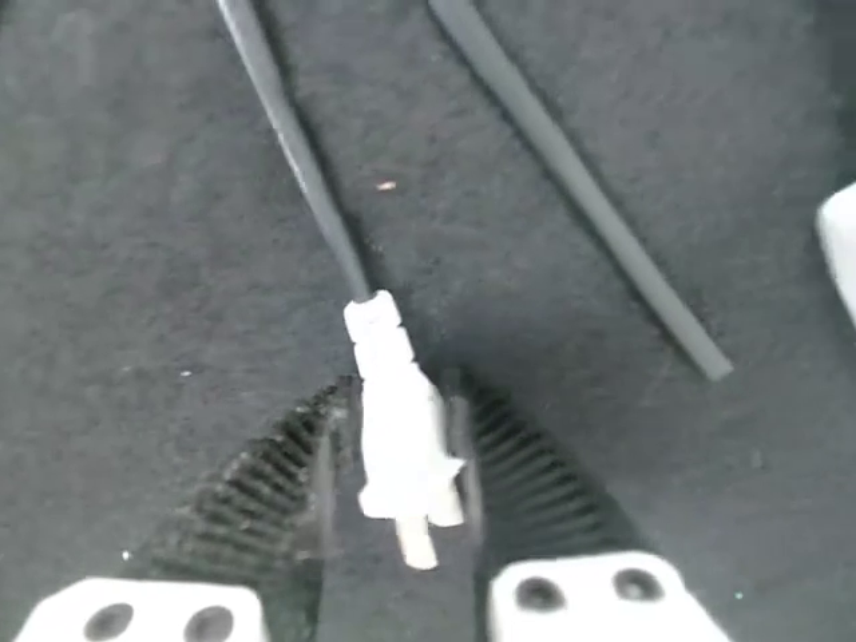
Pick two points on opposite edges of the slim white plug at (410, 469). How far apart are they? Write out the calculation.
Real size ≈ 5.0 cm
Opposite edges: (398, 309), (418, 569)
Size in the image = √((418 - 398)² + (569 - 309)²) = 261 px
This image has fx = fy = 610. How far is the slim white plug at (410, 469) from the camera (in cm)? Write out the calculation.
Distance = focal length × real size / size in the image = 610 × 5.0 / 261 = 11.7 cm
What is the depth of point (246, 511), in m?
0.091
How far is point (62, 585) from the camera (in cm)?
14.4
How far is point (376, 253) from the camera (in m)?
0.107
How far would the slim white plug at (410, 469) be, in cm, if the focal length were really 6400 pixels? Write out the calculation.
Distance = focal length × real size / size in the image = 6400 × 5.0 / 261 = 122.6 cm
